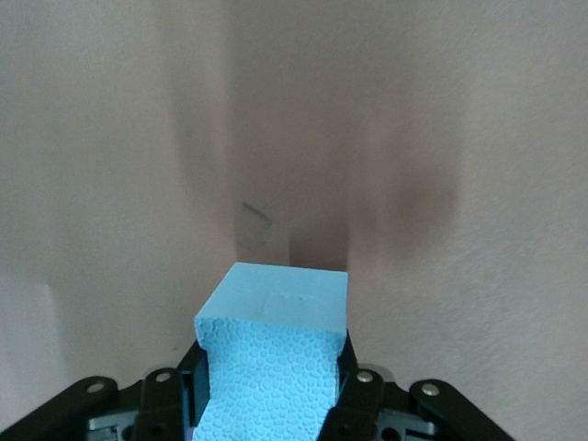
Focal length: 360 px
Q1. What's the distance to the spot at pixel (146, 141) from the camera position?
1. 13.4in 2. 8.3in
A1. 2

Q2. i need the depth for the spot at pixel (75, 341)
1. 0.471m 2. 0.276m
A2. 2

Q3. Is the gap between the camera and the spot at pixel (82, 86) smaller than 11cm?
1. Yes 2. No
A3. 2

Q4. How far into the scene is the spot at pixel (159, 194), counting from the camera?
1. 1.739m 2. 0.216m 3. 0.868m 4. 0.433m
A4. 2

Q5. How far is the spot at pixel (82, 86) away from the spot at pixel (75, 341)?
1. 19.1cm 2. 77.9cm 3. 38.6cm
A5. 1

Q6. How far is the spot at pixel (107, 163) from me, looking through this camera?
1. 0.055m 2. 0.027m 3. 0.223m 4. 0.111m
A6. 3

